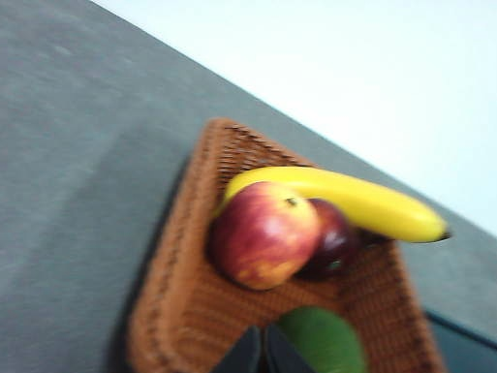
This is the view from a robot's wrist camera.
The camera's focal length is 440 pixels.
Query: Need depth of the yellow banana at pixel 353,202 from the camera.
A. 14.8 inches
B. 8.9 inches
C. 3.3 inches
D. 5.4 inches
Result: A
Query: Need to align with the avocado at pixel 330,351: what's my horizontal and vertical correction?
A. right: 1.4 inches; up: 2.8 inches
B. left: 1.4 inches; down: 2.8 inches
C. left: 1.4 inches; up: 2.8 inches
D. right: 1.4 inches; down: 2.8 inches
Result: D
Query: Looking at this photo, what's the depth of the red apple at pixel 264,235?
A. 11.2 inches
B. 6.2 inches
Result: A
Query: How far in front of the end effector tip, along its axis, is the dark plum-like fruit at pixel 335,242?
A. 22.2 inches
B. 5.2 inches
C. 8.5 inches
D. 13.7 inches
Result: C
Query: What's the distance to the avocado at pixel 330,351 from the camera position?
A. 9.3 inches
B. 13.9 inches
Result: A
Query: How far sideways must you move the gripper to be aligned with the dark plum-like fruit at pixel 335,242?
A. right: 2.2 inches
B. left: 2.2 inches
Result: A
